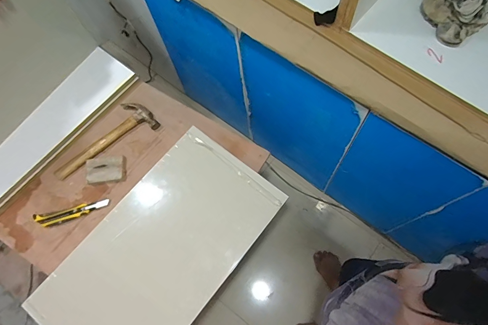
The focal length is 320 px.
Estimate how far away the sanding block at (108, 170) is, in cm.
95.7
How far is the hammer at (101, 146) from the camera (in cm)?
99.4
